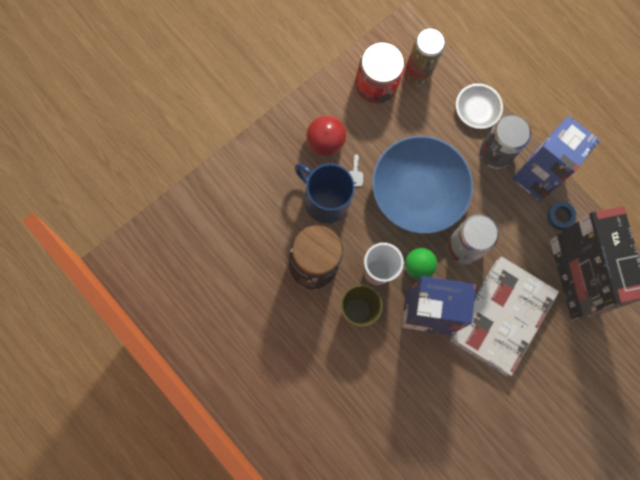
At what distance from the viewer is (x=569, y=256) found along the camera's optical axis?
1.577 meters

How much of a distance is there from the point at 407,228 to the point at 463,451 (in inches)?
15.85

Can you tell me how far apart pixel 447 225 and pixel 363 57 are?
1.102 feet

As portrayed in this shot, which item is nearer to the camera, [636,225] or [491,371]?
[491,371]

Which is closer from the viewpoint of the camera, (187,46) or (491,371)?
(491,371)

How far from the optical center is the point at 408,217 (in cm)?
164.0

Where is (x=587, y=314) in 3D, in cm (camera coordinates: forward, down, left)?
(154.6, 12.8, -46.1)

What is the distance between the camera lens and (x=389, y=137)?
5.520ft

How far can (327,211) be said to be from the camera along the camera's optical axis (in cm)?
155.3

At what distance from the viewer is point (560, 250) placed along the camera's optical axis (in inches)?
63.56

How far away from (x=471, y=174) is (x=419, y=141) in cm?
12.2

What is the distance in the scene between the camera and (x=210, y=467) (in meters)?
2.430

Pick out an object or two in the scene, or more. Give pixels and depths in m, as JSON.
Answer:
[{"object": "can", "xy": [424, 55], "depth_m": 1.584}]

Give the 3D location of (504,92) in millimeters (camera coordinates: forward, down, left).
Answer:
(2714, -447, -559)

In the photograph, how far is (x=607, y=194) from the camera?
2664 millimetres

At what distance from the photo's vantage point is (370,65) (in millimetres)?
1602

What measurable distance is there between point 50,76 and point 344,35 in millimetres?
884

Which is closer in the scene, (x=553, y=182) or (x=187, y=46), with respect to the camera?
(x=553, y=182)
